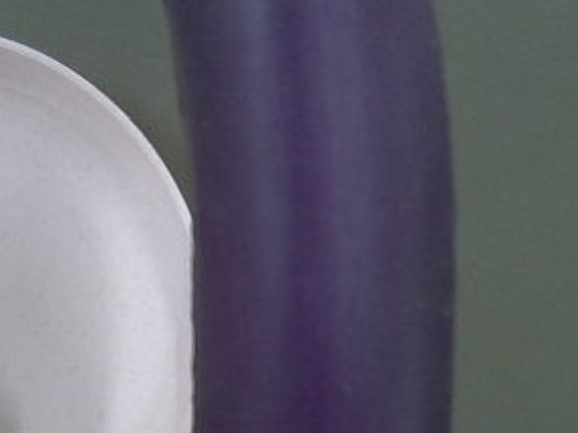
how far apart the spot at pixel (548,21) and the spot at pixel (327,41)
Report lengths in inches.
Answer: 9.3 inches
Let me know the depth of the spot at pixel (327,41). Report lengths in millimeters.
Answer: 88 millimeters
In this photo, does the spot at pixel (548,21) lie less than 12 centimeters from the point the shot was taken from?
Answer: no
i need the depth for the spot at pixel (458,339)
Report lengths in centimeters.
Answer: 30.7 centimeters
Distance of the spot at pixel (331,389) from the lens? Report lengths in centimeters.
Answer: 8.8 centimeters
